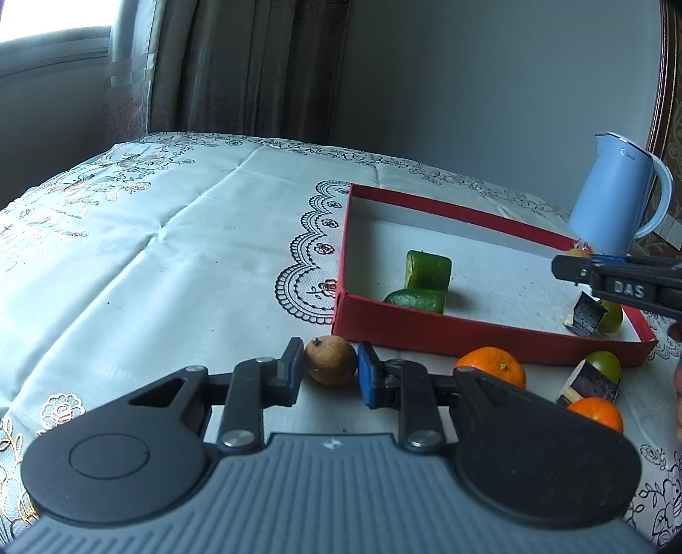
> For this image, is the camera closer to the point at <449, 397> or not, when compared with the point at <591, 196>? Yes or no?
Yes.
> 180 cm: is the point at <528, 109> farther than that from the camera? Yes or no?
No.
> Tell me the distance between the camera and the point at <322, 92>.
116.3 cm.
